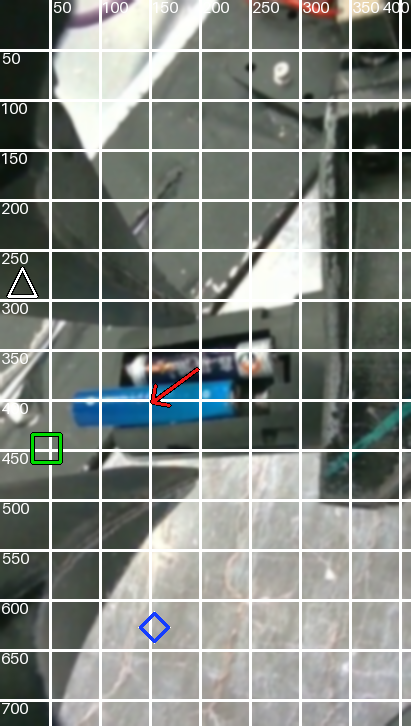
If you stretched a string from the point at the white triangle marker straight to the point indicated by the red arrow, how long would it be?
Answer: ~2.9in
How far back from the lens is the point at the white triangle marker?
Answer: ~3.5in
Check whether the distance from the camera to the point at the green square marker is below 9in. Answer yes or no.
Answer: No
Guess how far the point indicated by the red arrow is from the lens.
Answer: ~6.3in
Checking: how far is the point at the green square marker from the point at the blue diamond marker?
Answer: ~4.2in
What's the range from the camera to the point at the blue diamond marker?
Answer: ~11.4in
